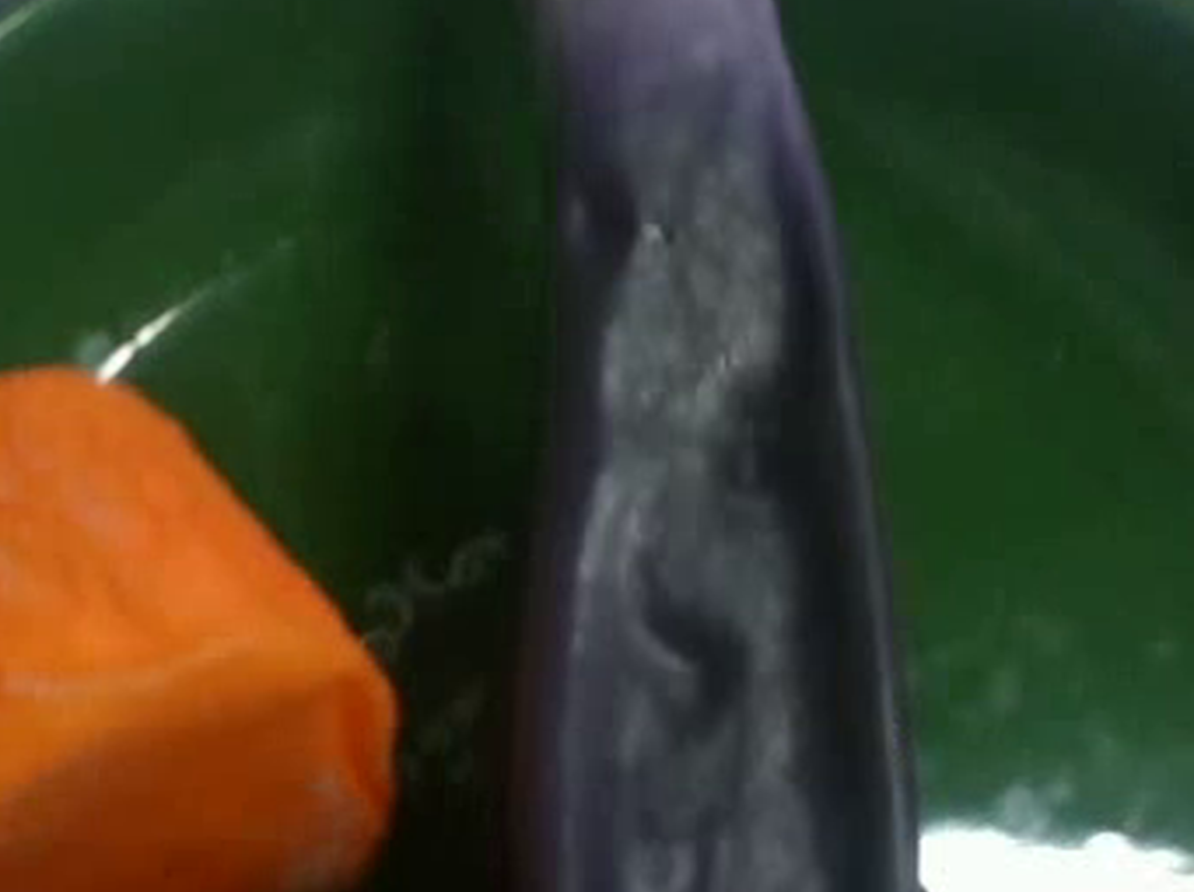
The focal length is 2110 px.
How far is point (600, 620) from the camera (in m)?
0.17
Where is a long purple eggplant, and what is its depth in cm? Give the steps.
Position in the image: (719, 823)
Edge pixels: (537, 547), (880, 547)
Apparent size = 880 − 537 = 343 px
Real size ≈ 2.8 cm
Distance from the camera = focal length × real size / apparent size = 2110 × 2.8 / 343 = 17.2 cm
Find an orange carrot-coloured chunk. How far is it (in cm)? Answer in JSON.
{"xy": [78, 736], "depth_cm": 18.1}
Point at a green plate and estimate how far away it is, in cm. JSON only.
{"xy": [218, 162], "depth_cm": 26.6}
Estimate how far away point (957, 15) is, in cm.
26.4
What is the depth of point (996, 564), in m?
0.26
